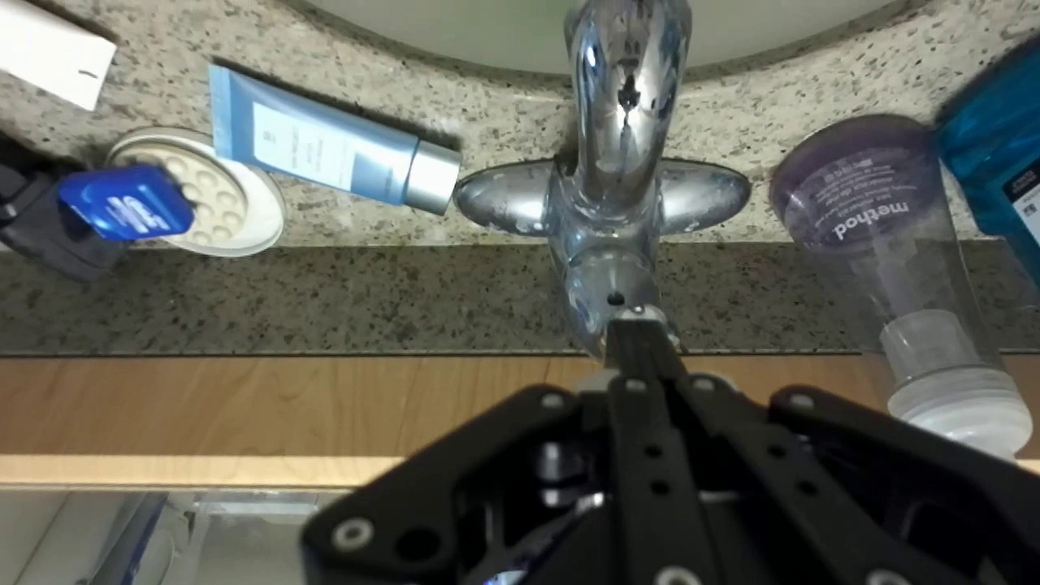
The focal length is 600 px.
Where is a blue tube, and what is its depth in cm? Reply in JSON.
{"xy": [316, 141], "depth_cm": 28.4}
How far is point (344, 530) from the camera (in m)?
0.09
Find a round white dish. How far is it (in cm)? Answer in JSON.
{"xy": [268, 216], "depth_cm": 34.1}
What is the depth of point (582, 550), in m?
0.09
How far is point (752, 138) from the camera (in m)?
0.30
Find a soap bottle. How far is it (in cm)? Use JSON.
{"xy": [881, 236], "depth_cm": 26.2}
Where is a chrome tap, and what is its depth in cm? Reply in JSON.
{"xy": [613, 192], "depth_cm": 23.2}
